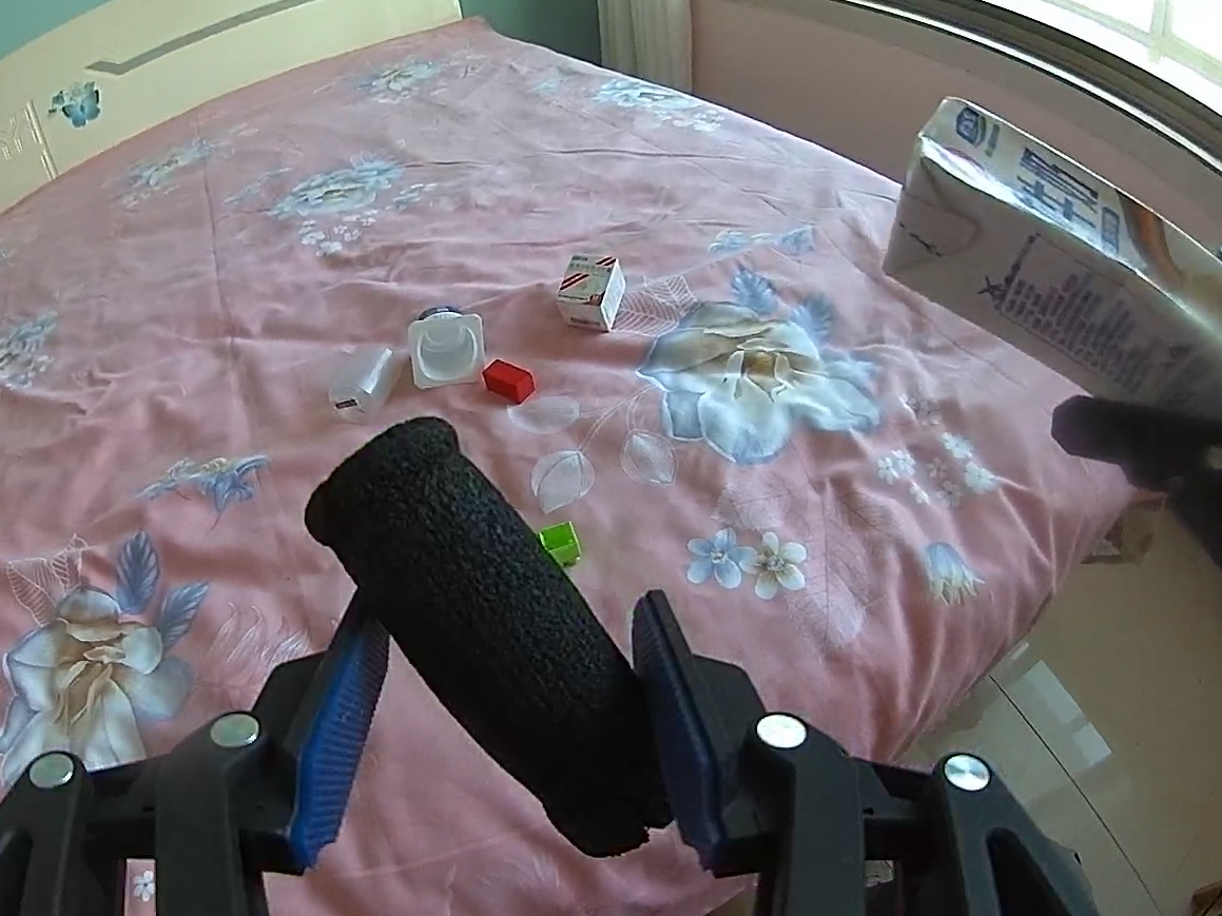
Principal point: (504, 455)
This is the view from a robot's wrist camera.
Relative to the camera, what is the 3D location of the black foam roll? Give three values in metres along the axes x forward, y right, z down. (0.103, -0.009, 0.021)
